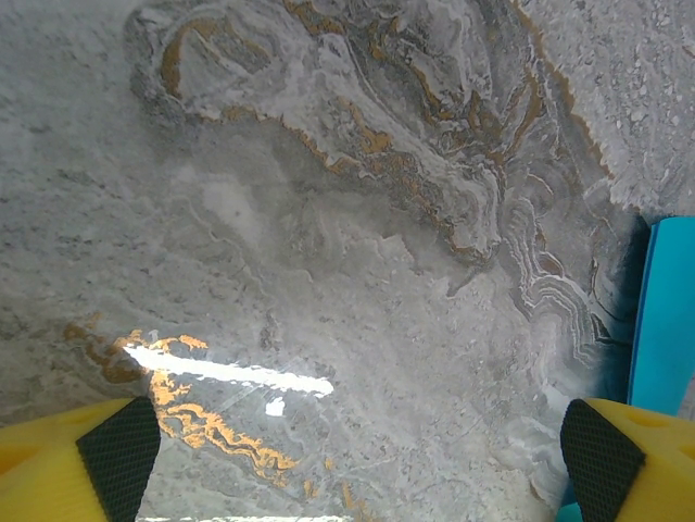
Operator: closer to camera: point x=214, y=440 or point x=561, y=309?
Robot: Point x=214, y=440
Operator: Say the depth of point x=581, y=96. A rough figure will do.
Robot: About 12 cm
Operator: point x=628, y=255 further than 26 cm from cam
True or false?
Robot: False
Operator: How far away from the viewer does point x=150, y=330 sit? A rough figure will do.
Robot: About 9 cm
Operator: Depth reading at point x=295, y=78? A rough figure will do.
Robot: About 9 cm
